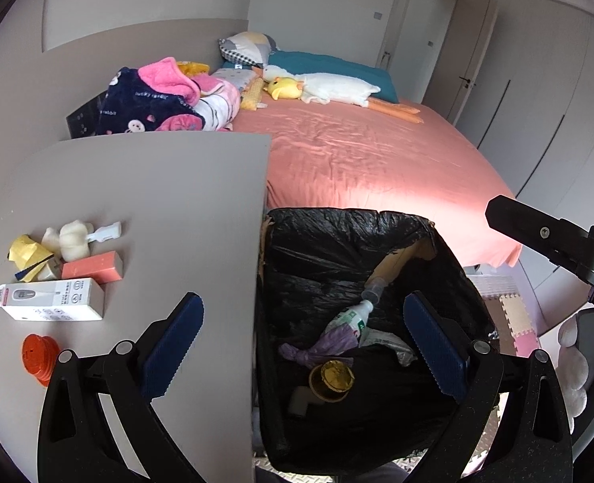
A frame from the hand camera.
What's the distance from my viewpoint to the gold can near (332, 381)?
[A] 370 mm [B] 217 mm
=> [A]
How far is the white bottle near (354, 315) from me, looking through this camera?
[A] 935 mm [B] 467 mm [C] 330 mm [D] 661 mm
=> [B]
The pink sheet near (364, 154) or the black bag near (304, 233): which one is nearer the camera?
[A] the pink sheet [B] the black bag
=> [B]
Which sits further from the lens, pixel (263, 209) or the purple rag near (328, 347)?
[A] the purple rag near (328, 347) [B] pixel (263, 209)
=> [A]
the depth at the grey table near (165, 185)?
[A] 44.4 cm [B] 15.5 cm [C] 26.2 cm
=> [C]
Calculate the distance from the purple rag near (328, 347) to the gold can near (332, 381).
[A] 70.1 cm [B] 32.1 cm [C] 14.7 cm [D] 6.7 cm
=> [D]
